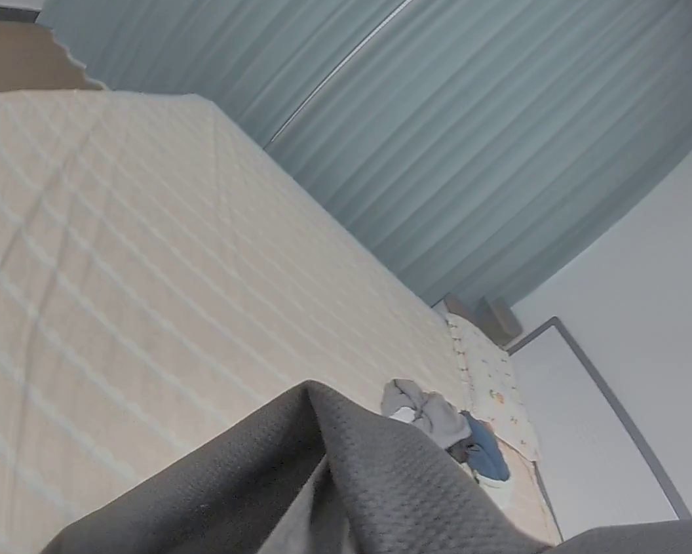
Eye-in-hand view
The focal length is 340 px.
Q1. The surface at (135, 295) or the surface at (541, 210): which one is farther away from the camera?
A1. The surface at (541, 210)

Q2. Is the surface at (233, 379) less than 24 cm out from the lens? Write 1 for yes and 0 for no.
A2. 0

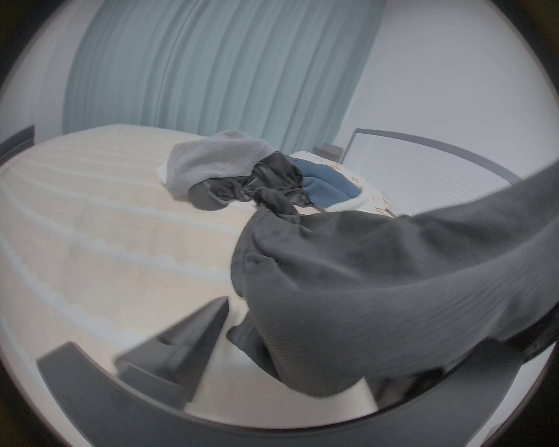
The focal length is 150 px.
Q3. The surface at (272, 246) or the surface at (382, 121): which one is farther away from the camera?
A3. The surface at (382, 121)

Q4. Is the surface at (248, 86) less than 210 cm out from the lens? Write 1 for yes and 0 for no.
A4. 1

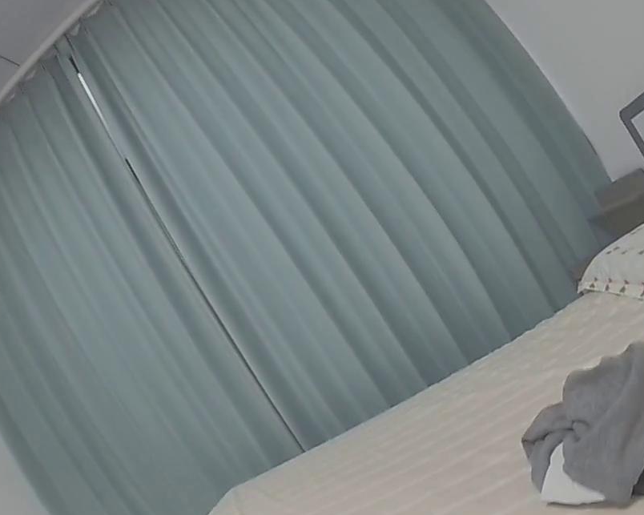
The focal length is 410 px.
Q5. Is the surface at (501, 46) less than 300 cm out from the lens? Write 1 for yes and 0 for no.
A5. 1

